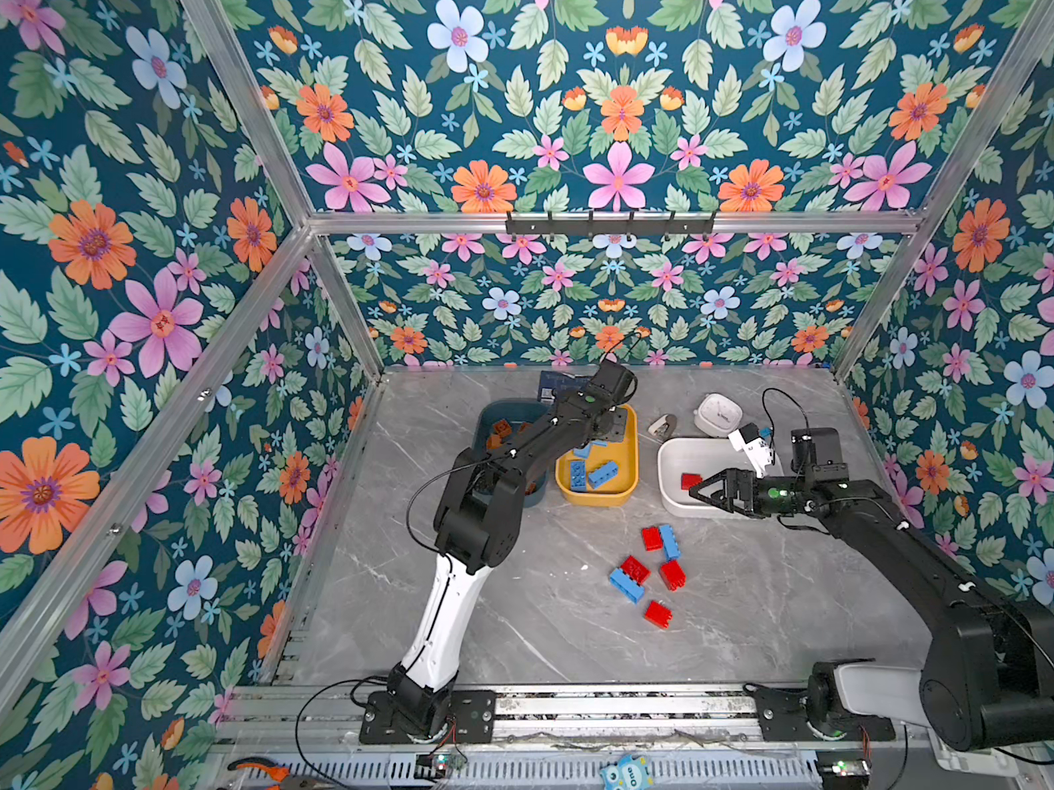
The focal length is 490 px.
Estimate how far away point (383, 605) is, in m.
0.871
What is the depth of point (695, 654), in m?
0.810
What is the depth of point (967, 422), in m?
0.873
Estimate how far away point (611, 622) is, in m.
0.847
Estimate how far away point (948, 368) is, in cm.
91.3
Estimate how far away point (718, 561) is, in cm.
91.0
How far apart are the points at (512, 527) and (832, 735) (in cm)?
57.5
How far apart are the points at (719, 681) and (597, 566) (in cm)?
27.2
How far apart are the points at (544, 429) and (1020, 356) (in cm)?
75.0
